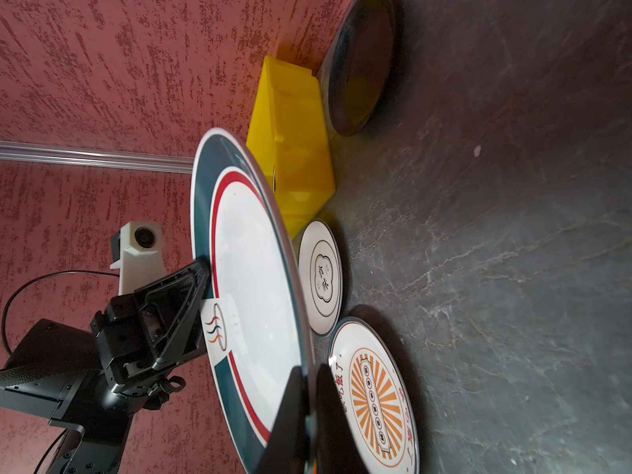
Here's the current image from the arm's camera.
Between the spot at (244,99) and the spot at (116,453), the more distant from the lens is the spot at (244,99).
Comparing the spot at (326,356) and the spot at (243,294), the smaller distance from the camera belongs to the spot at (243,294).
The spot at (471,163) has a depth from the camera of 21.0 cm.
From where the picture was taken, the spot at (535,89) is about 17.0 cm away.
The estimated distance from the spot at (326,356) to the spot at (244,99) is 51.9 cm.
